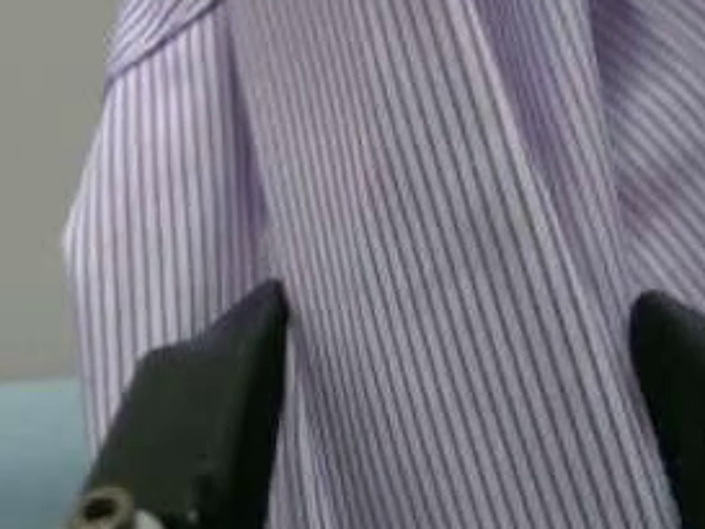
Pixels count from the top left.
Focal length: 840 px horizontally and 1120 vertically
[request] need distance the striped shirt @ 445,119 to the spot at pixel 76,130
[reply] About 51.3 centimeters.
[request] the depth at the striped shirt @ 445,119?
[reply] About 14.0 centimeters.
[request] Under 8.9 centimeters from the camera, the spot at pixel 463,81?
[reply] No.
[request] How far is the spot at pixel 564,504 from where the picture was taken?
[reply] About 13.2 centimeters.
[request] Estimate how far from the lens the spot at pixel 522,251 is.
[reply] About 13.6 centimeters.
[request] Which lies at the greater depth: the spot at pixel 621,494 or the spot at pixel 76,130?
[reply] The spot at pixel 76,130.
